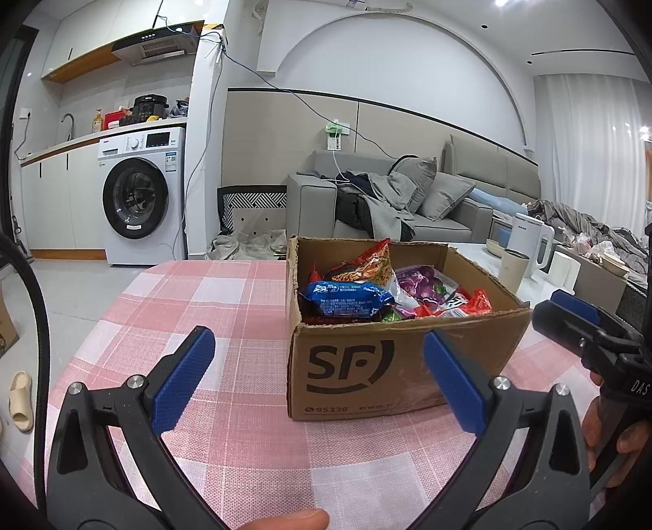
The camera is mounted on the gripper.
Operator: How far is the point at x=259, y=219 from me, looking through this camera in centimeters? No need to be exact.
Robot: 250 cm.
Operator: For the point at x=314, y=437 and the point at x=525, y=265, which is farther from the camera?
Robot: The point at x=525, y=265.
Operator: How much farther away does the point at x=242, y=148 sit than the point at x=391, y=350 in centimeters? No need to be exact.
Robot: 198 cm.
Operator: What's the distance between the point at x=525, y=265 and the point at x=351, y=379 in centimeters? No need to be exact.
Robot: 80 cm.
